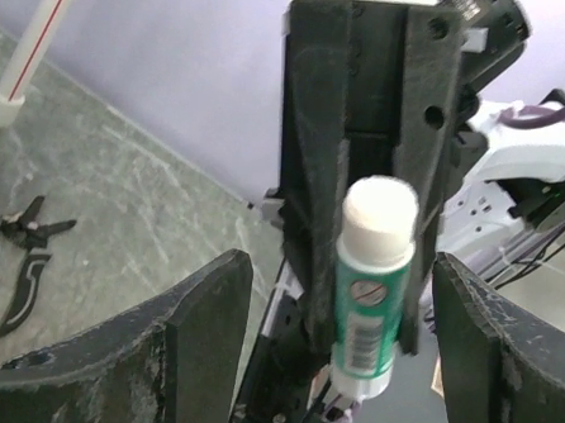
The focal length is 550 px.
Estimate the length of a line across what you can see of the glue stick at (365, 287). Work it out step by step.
Actual span ≈ 1.8 cm
Endpoints: (335, 282), (403, 294)
Span in the image = √((403 − 335)² + (294 − 282)²) = 69 px
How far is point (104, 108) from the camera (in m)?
0.771
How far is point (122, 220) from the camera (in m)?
0.657
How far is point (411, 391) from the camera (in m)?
0.805
